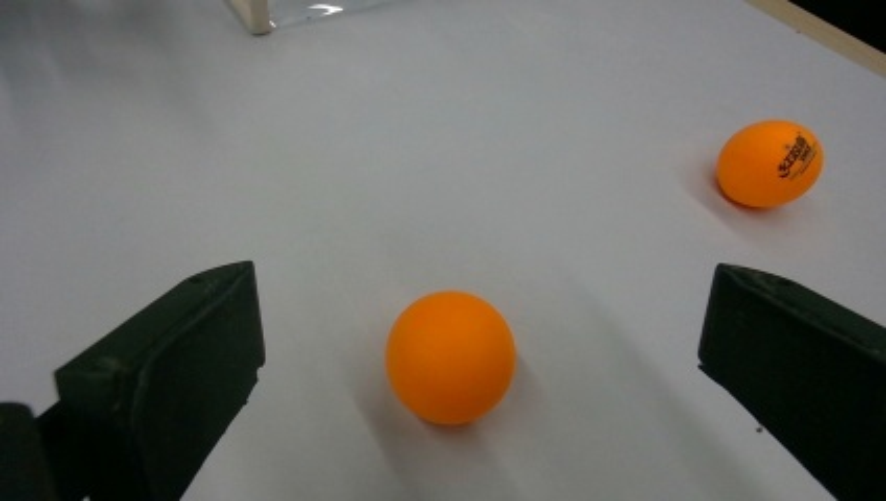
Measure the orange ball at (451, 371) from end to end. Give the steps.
Physical span ~ 3.9 cm
Edge pixels: (451, 291), (451, 424)
Span in the image = 424 - 291 = 133 px
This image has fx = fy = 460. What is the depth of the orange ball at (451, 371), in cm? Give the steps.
Distance = focal length * physical span / span in the image = 460 * 3.9 / 133 = 13.5 cm
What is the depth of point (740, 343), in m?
0.079
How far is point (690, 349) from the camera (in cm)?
17.3
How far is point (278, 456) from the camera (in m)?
0.138
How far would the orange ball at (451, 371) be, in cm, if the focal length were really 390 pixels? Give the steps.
Distance = focal length * physical span / span in the image = 390 * 3.9 / 133 = 11.4 cm
